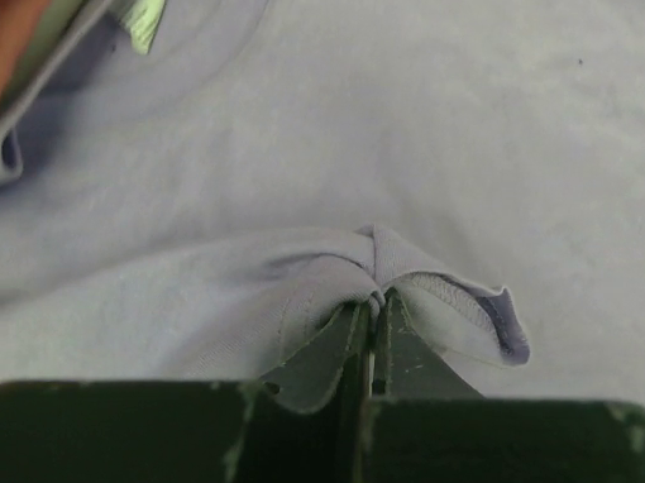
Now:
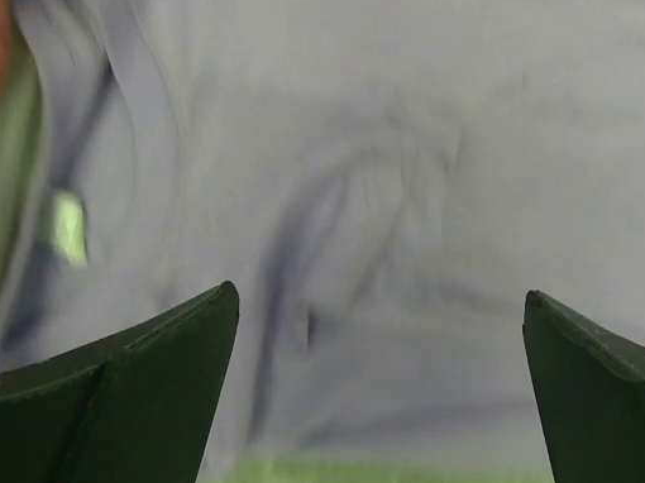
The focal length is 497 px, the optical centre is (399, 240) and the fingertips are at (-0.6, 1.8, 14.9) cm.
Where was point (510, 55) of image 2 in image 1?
[574, 35]
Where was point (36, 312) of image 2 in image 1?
[78, 82]
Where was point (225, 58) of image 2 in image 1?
out of view
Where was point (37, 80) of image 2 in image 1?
out of view
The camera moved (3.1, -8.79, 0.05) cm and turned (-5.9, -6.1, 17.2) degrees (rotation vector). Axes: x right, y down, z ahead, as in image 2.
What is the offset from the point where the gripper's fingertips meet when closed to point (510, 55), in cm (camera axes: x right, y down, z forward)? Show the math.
In image 1: (574, 35)
Lens distortion: small
Corrected for the turn = (574, 35) rotated by (5.9, 6.1, -17.2) degrees = (562, -93)
Parallax in y = -93 − 55 = -148 px
Pixels from centre = -93 − 240 = -333 px
Depth = (focal length × move down − pixels from centre × move ahead) / parallax = (497 × (-8.79) − (-333) × 0.05) / (-148) = (-4368.63 − (-16.65)) / (-148) = -4351.98 / (-148) = 29.4 cm
Right of the camera ≈ 6.6 cm
Down from the camera ≈ -11.1 cm
From the fingertips = (right, down, depth) − fingertips = (6.6, -11.1, 29.4) − (-0.6, 1.8, 14.9) = (7.2, -12.9, 14.5) cm
Between the fingers? no
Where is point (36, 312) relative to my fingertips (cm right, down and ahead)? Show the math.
In image 1: (78, 82)
Lens distortion: small
Corrected for the turn = (78, 82) rotated by (5.9, 6.1, -17.2) degrees = (103, 129)
Parallax in y = 129 − 312 = -183 px
Pixels from centre = 129 − 240 = -111 px
Depth = (focal length × move down − pixels from centre × move ahead) / parallax = (497 × (-8.79) − (-111) × 0.05) / (-183) = (-4368.63 − (-5.55)) / (-183) = -4363.08 / (-183) = 23.8 cm
Right of the camera ≈ -17.7 cm
Down from the camera ≈ 3.5 cm
From the fingertips = (right, down, depth) − fingertips = (-17.7, 3.5, 23.8) − (-0.6, 1.8, 14.9) = (-17.1, 1.7, 8.9) cm
Between the fingers? no
